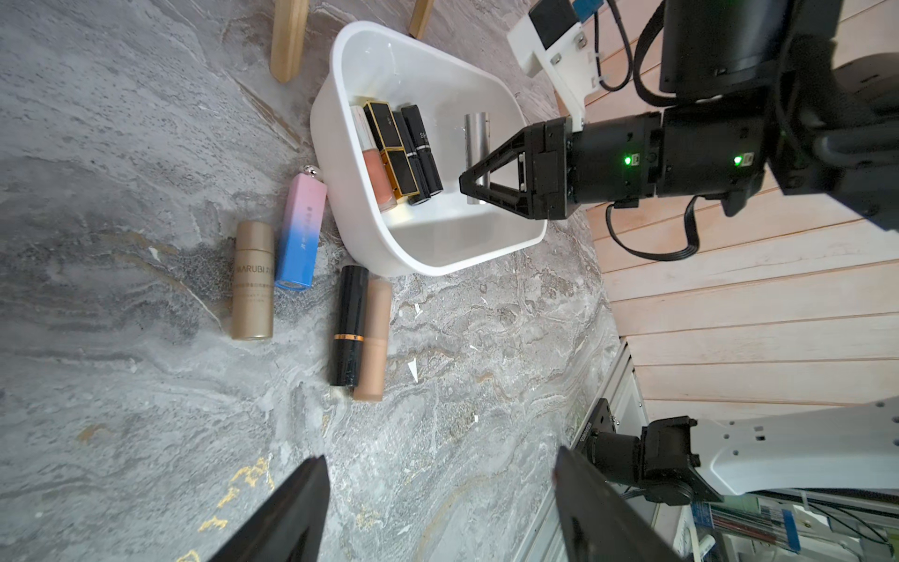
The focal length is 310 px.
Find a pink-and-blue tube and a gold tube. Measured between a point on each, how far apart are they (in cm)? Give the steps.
Pink-and-blue tube: pixel (299, 237), depth ≈ 19.6 cm
Gold tube: pixel (253, 279), depth ≈ 17.4 cm
Difference in the image plane ≈ 3.0 cm
Depth difference = 19.6 - 17.4 = 2.2 cm
Straight-line distance = sqrt(difference in the image plane^2 + depth difference^2) = sqrt(3.0^2 + 2.2^2) = 3.7 cm
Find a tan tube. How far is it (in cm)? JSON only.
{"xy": [373, 340], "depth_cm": 22.3}
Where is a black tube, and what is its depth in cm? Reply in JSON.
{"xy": [350, 325], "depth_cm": 21.3}
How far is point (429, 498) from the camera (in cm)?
25.5
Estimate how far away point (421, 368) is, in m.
0.272
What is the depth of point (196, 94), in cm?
18.5
